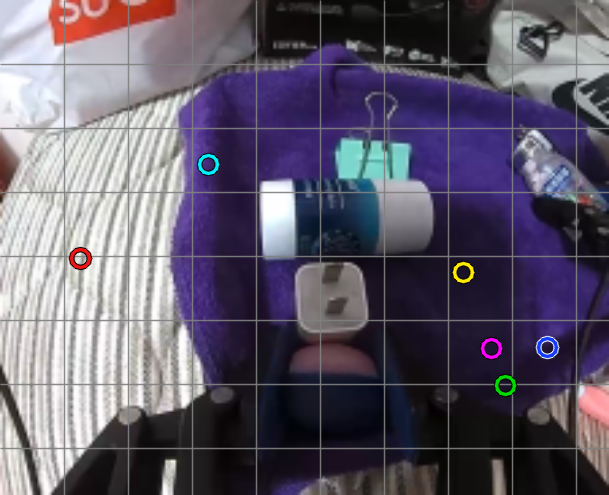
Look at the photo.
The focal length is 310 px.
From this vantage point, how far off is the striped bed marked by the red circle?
15.0 centimeters from the camera.

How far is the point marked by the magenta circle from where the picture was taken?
It's about 13.3 centimeters away.

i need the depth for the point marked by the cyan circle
14.2 centimeters or so.

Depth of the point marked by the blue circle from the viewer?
13.3 centimeters.

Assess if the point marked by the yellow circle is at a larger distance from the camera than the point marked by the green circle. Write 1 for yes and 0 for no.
1

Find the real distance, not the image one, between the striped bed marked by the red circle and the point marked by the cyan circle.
~9.7 centimeters

